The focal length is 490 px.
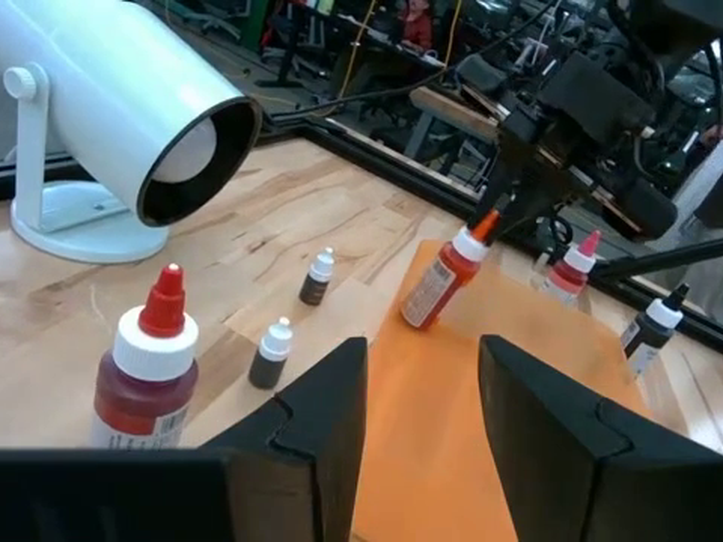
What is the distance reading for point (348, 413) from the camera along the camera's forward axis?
0.08m

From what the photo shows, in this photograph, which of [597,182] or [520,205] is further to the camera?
[520,205]

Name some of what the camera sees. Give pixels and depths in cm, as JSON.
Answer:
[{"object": "orange-topped food coloring bottle", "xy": [436, 279], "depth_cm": 39.8}]

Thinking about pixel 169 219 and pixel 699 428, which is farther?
pixel 699 428

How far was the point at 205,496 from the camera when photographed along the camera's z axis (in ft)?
0.12

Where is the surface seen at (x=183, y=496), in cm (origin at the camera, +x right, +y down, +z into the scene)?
(-1.3, 1.6, 3.5)

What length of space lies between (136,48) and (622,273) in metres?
0.68

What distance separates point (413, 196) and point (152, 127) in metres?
0.52

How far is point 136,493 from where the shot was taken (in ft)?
0.12

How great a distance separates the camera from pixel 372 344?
387 mm

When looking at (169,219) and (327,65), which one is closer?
(169,219)

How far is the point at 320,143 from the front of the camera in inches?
31.87

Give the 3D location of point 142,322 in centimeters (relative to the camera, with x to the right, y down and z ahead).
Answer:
(-7.6, 1.8, 17.2)

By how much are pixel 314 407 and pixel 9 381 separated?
246mm

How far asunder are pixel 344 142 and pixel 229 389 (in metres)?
0.59

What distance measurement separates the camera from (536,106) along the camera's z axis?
1.121ft

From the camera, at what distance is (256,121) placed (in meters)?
0.35

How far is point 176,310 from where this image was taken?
17.2 centimetres
